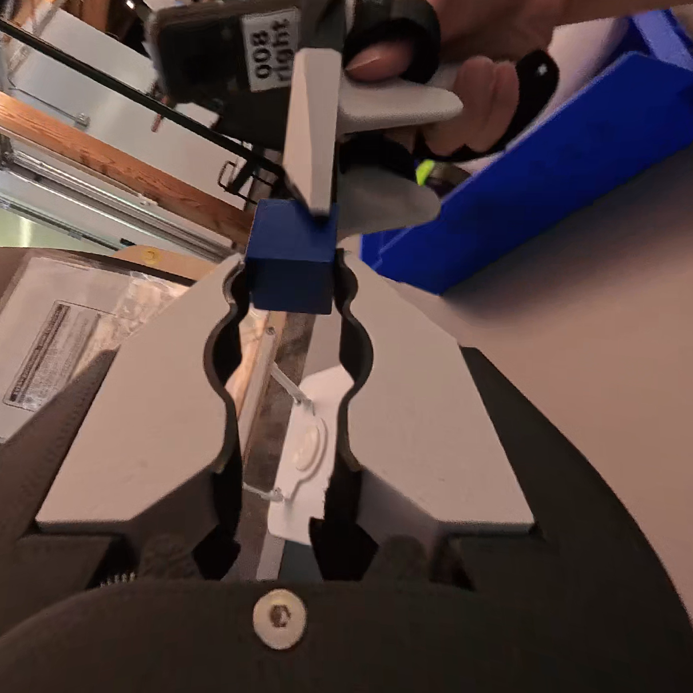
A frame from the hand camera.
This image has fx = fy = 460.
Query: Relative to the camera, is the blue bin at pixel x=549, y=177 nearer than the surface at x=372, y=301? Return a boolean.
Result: False
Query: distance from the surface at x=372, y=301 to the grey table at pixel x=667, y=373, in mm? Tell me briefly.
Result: About 281 mm.
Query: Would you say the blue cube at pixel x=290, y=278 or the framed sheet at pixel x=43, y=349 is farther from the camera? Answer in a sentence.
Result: The framed sheet is more distant.
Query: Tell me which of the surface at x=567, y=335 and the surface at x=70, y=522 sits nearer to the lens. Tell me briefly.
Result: Closer: the surface at x=70, y=522
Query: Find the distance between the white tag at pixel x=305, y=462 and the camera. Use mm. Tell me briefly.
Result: Depth: 624 mm.
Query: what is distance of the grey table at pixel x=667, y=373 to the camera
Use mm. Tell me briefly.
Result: Approximately 316 mm.
